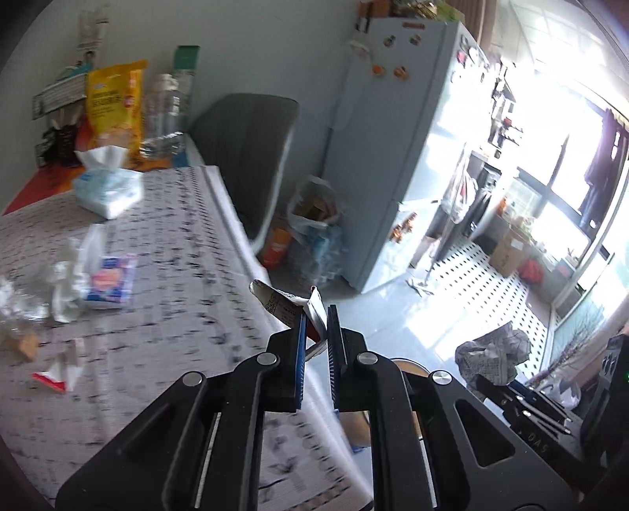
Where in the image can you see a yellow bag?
[114,102]

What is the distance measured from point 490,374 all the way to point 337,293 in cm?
117.5

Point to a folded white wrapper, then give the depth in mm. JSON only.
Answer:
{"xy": [285, 305], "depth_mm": 120}

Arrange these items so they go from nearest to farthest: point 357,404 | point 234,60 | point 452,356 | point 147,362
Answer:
point 357,404, point 147,362, point 234,60, point 452,356

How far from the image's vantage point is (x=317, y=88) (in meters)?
0.977

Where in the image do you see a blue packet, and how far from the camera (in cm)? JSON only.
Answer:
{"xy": [110, 279], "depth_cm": 19.0}

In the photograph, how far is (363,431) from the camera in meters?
0.476

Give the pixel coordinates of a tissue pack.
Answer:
(108,191)

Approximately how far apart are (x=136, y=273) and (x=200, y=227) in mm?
124

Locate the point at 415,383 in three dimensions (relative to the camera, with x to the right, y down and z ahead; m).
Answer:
(0.034, 0.044, 0.068)

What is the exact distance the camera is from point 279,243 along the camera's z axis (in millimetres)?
1231

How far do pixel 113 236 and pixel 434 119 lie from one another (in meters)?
1.027

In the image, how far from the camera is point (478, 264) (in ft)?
6.447

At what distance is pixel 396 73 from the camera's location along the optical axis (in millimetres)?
756

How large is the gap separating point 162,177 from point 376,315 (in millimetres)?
1162

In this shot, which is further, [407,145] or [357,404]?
[407,145]

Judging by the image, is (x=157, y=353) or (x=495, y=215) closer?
(x=157, y=353)

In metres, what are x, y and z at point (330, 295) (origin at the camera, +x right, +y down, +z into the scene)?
(0.086, 0.230, 1.280)

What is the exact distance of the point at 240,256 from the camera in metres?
0.304

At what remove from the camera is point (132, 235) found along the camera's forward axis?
280mm

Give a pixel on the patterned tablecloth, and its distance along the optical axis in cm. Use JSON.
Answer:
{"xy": [165, 315], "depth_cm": 20.8}

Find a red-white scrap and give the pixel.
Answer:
(55, 375)

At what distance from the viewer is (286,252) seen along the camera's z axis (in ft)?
4.321
